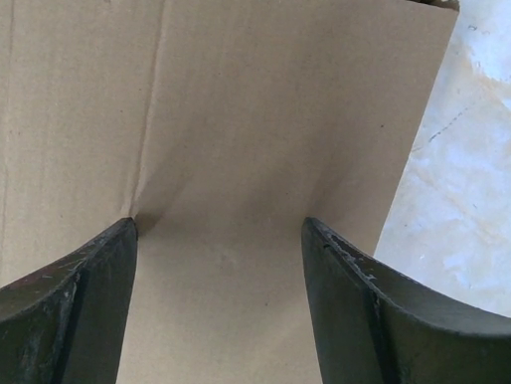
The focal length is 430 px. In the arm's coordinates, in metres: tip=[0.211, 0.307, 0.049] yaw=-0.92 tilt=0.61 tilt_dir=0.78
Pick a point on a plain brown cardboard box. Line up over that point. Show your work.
Plain brown cardboard box: pixel (164, 83)
Where the gripper would land: (219, 224)
Offset right in the image: about -0.017 m
Offset up in the image: about 0.049 m
Image right, in the arm's axes = (cos(yaw), sin(yaw)) = (cos(-0.92), sin(-0.92)) = (0.606, -0.796)
Image up, in the arm's axes = (-sin(yaw), cos(yaw)) = (0.796, 0.606)
Move = offset right * image right + offset up * image up = -0.017 * (0.606, -0.796) + 0.049 * (0.796, 0.606) = (0.029, 0.043) m
New position = tip + move = (0.211, 0.307) + (0.029, 0.043) = (0.240, 0.350) m
Distance to move = sqrt(0.029^2 + 0.043^2) = 0.052 m
Lined up to begin with (within 0.02 m)? 0.052 >= 0.02, so no
